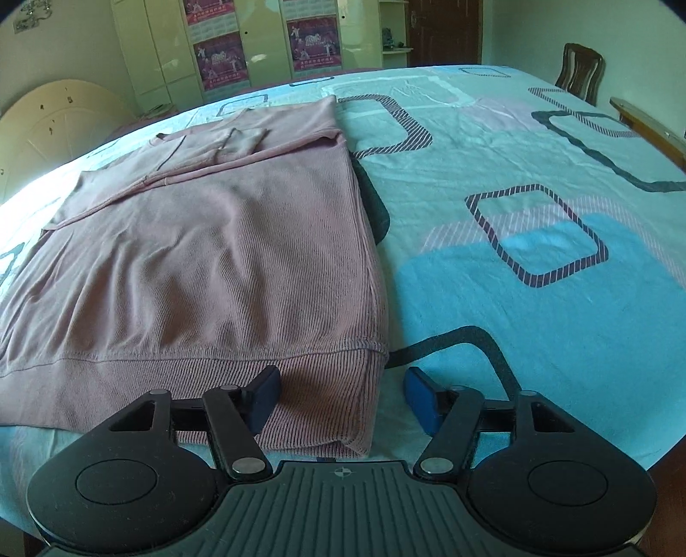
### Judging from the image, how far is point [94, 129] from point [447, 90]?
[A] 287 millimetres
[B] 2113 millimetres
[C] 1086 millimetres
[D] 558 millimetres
B

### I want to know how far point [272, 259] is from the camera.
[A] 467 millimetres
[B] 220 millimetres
B

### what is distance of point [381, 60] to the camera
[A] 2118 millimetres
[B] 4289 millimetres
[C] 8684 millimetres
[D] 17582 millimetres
A

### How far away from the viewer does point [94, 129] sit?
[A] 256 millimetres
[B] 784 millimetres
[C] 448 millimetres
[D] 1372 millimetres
D

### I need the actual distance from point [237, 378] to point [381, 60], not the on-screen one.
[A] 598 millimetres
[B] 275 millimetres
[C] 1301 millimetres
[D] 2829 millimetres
D

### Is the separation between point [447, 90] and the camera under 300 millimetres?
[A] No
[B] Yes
A

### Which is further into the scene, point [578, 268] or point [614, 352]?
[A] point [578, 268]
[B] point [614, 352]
A

